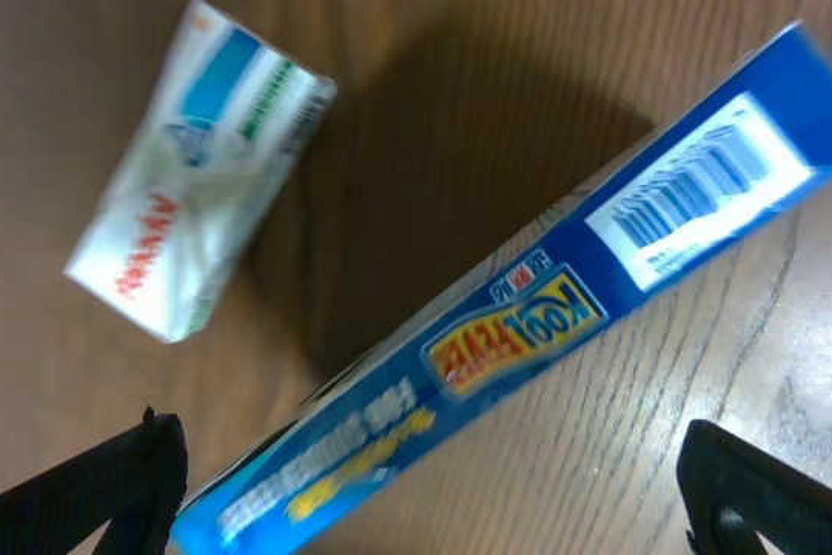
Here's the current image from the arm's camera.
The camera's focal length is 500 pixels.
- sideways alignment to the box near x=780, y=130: right: 5.9 centimeters
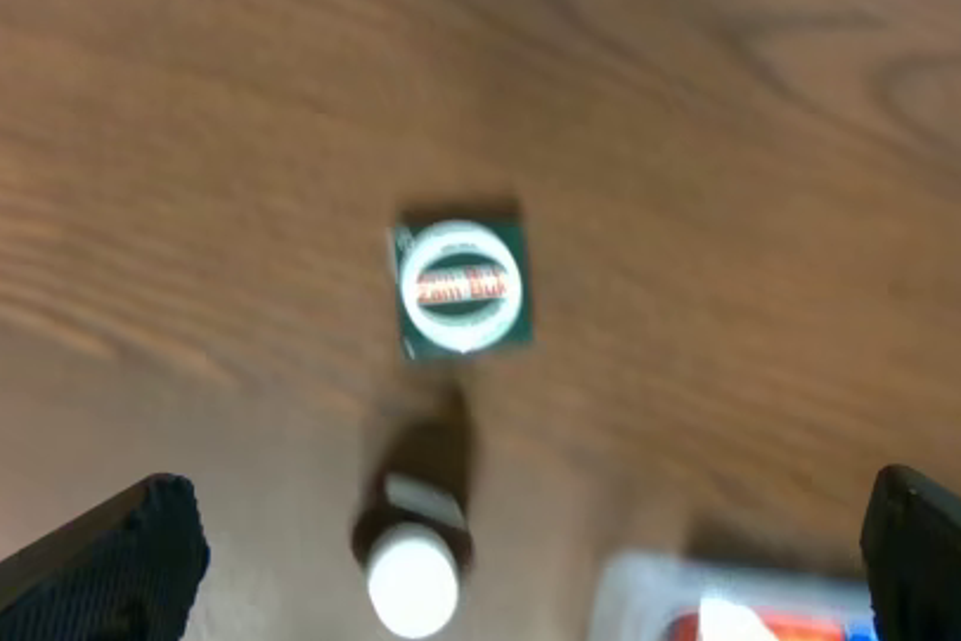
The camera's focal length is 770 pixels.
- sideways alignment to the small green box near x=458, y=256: left: 2.7 centimeters
